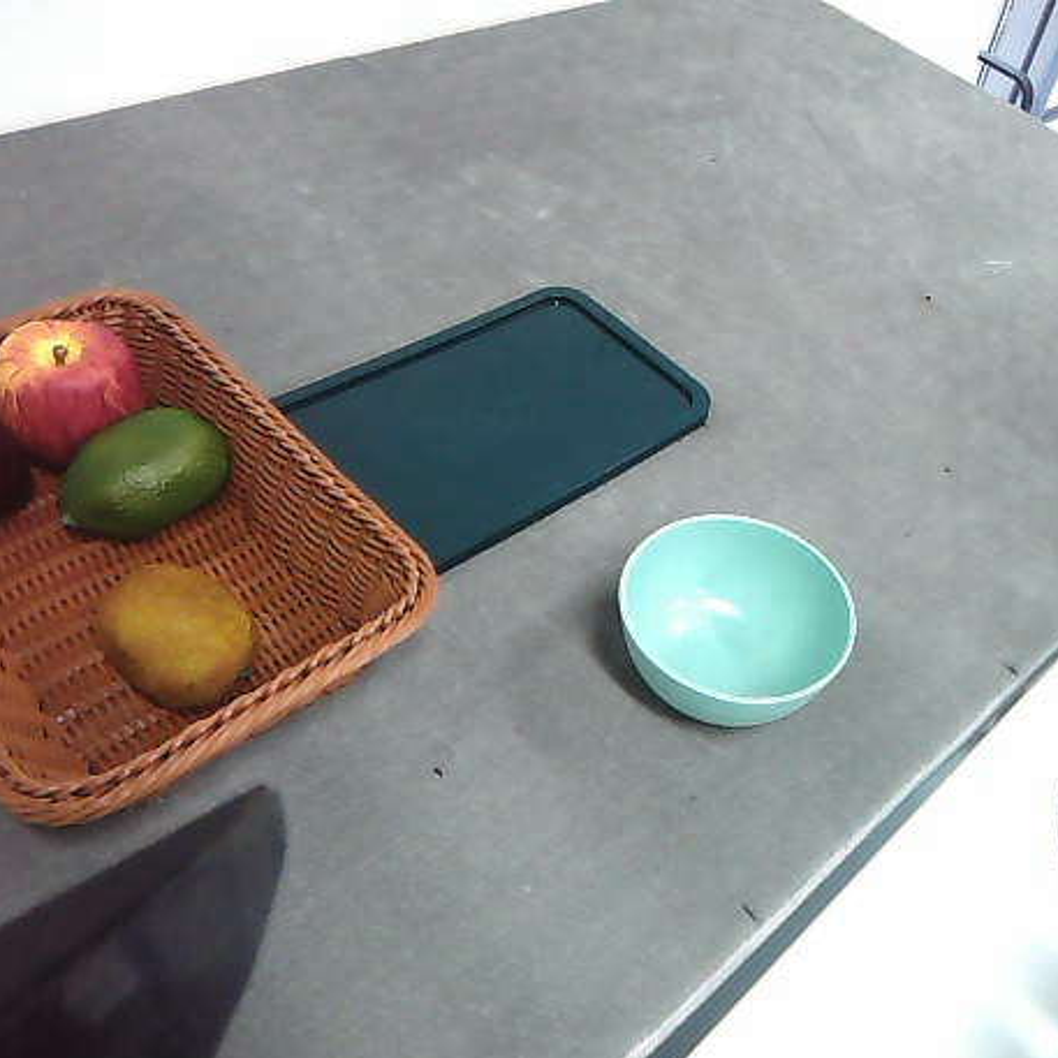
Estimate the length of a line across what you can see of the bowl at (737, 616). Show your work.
Actual size ≈ 11.5 cm
Opposite edges: (737, 517), (737, 728)
Size in the image = 728 - 517 = 211 px
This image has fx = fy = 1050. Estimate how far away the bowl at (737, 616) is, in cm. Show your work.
Depth = focal length * actual size / size in the image = 1050 * 11.5 / 211 = 57.2 cm
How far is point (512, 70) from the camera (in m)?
0.974
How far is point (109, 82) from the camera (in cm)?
81.7
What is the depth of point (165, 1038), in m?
0.099
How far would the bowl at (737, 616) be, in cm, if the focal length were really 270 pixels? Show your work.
Depth = focal length * actual size / size in the image = 270 * 11.5 / 211 = 14.7 cm
